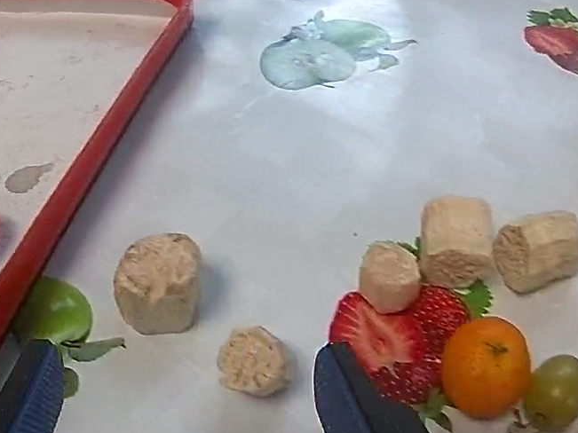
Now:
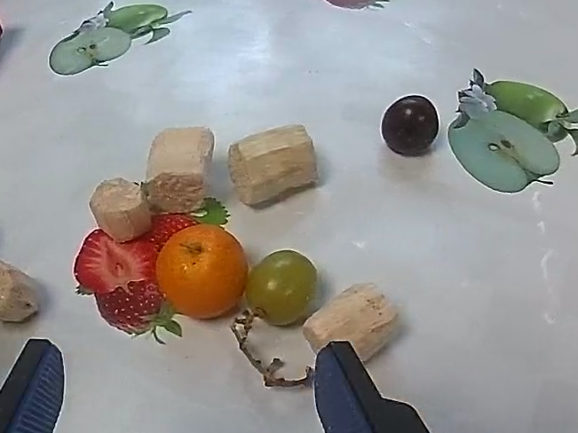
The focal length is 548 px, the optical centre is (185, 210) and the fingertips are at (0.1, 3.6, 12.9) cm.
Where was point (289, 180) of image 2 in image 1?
[558, 271]
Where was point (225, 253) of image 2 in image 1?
[519, 354]
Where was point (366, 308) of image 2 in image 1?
out of view
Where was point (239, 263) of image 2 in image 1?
[525, 364]
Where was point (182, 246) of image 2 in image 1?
[486, 344]
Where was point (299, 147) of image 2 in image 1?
[574, 240]
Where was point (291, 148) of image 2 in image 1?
[569, 240]
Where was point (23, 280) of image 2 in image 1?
[287, 355]
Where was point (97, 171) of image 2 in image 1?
[345, 220]
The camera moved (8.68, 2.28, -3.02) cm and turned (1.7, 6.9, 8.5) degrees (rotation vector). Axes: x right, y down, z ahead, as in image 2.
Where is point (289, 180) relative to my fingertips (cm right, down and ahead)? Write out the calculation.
Match in image 1: (558, 271)
Lens distortion: too large to triangulate
Depth ≈ 23.1 cm
Right of the camera = (x - centre x) · depth / focal length = (289 - 185) · 23.1 / 548 = 4.4 cm
Down from the camera = (y - centre y) · depth / focal length = (180 - 210) · 23.1 / 548 = -1.3 cm
From the fingertips = (right, down, depth) - fingertips = (4.4, -1.3, 23.1) - (0.1, 3.6, 12.9) = (4.3, -4.9, 10.2) cm
If I closed now, would that point be between the fingertips? no
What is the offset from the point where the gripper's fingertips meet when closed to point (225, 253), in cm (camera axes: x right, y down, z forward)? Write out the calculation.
Match in image 1: (519, 354)
Lens distortion: too large to triangulate
Depth ≈ 19.6 cm
Right of the camera = (x - centre x) · depth / focal length = (225 - 185) · 19.6 / 548 = 1.4 cm
Down from the camera = (y - centre y) · depth / focal length = (253 - 210) · 19.6 / 548 = 1.5 cm
From the fingertips = (right, down, depth) - fingertips = (1.4, 1.5, 19.6) - (0.1, 3.6, 12.9) = (1.3, -2.1, 6.7) cm
If I closed now, would that point be between the fingertips? no
